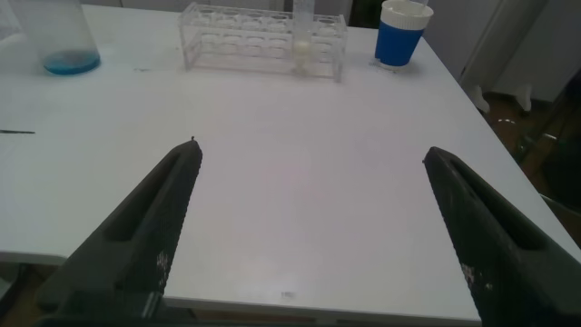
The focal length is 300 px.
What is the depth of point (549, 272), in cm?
6.5
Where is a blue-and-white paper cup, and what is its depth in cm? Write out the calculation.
Location: (406, 14)
Opposite edges: (380, 24), (417, 42)
Apparent size = √((417 − 380)² + (42 − 24)²) = 41 px
Physical size ≈ 6.4 cm
Depth = focal length × physical size / apparent size = 300 × 6.4 / 41 = 46.8 cm
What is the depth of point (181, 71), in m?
0.446
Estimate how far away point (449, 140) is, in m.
0.363
